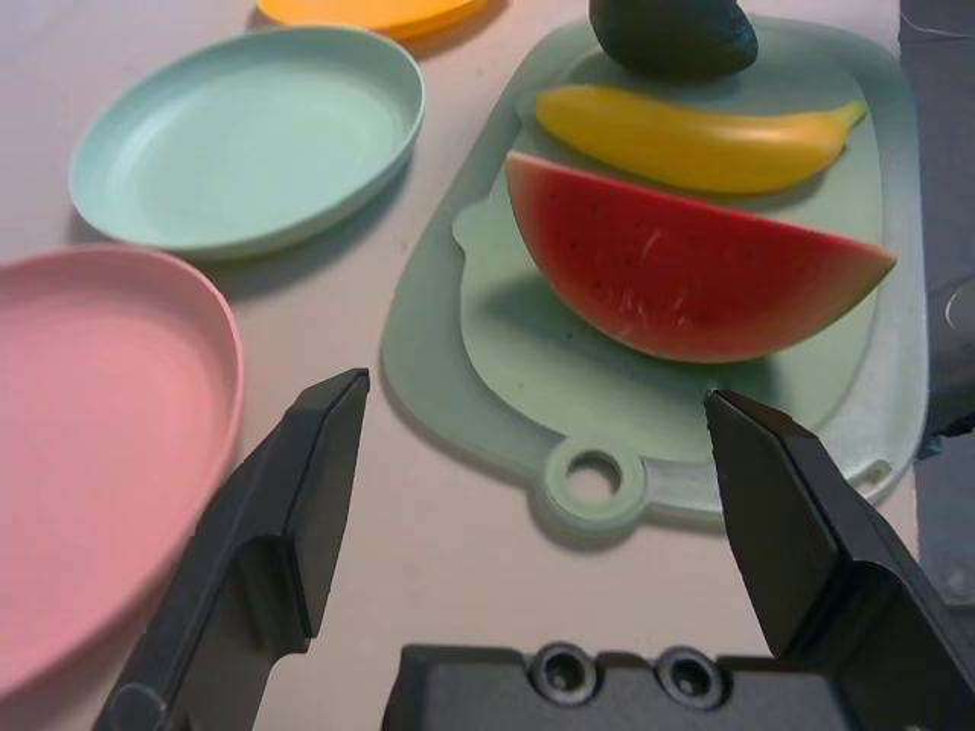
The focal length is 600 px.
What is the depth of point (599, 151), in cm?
28.3
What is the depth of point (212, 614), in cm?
6.9
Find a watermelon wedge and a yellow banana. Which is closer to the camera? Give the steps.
Watermelon wedge: pixel (686, 280), depth ≈ 18.6 cm
Yellow banana: pixel (675, 145), depth ≈ 26.3 cm
Compare the depths: 18.6 < 26.3
Answer: watermelon wedge
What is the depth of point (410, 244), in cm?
28.3
